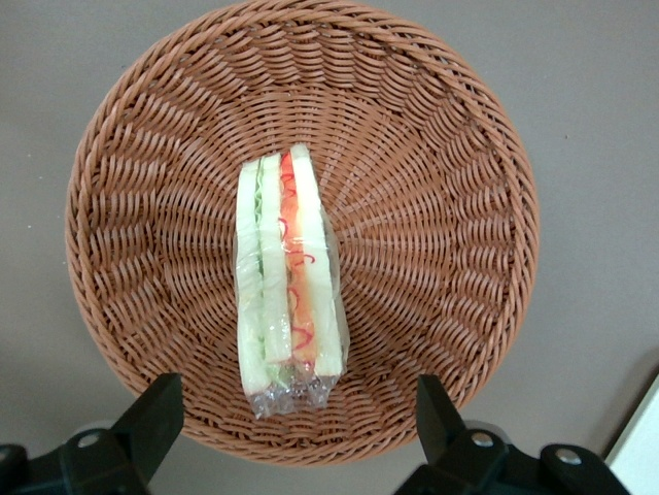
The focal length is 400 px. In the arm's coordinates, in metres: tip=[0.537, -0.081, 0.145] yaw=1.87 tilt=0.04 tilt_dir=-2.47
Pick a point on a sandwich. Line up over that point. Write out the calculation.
Sandwich: at (286, 279)
Spot straight below the gripper: (305, 362)
Offset right in the image ~ -0.010 m
Offset up in the image ~ 0.035 m
Image right, in the arm's axes = (cos(yaw), sin(yaw)) = (cos(1.87), sin(1.87)) = (-0.295, 0.956)
Image up, in the arm's axes = (-sin(yaw), cos(yaw)) = (-0.956, -0.295)
Move = offset right * image right + offset up * image up = -0.010 * (-0.295, 0.956) + 0.035 * (-0.956, -0.295) = (-0.031, -0.020) m
Target = tip + move = (0.537, -0.081) + (-0.031, -0.020) = (0.506, -0.101) m
Length of the move = sqrt((-0.031)**2 + (-0.020)**2) = 0.037 m
Lined up before the move (within 0.02 m)? 0.037 >= 0.02, so no
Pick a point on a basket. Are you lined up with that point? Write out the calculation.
Basket: at (494, 206)
Spot straight below the gripper: (305, 362)
Offset right in the image ~ 0.114 m
Offset up in the image ~ 0.068 m
Image right, in the arm's axes = (cos(yaw), sin(yaw)) = (cos(1.87), sin(1.87)) = (-0.295, 0.956)
Image up, in the arm's axes = (-sin(yaw), cos(yaw)) = (-0.956, -0.295)
Move = offset right * image right + offset up * image up = 0.114 * (-0.295, 0.956) + 0.068 * (-0.956, -0.295) = (-0.099, 0.089) m
Target = tip + move = (0.537, -0.081) + (-0.099, 0.089) = (0.438, 0.008) m
Length of the move = sqrt((-0.099)**2 + 0.089**2) = 0.133 m
Lined up (within 0.02 m)? 0.133 >= 0.02, so no
